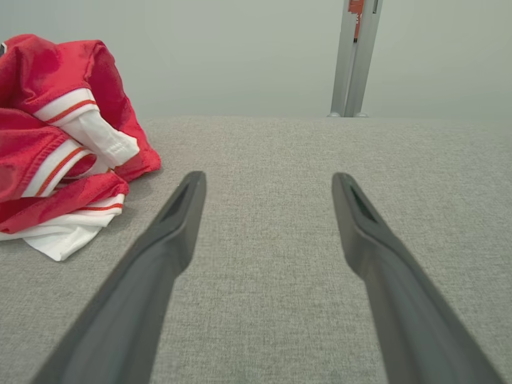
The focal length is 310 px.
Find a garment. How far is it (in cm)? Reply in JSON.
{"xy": [51, 140], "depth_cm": 22.2}
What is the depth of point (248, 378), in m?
0.163
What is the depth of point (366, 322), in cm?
18.5
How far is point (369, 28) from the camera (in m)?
0.655
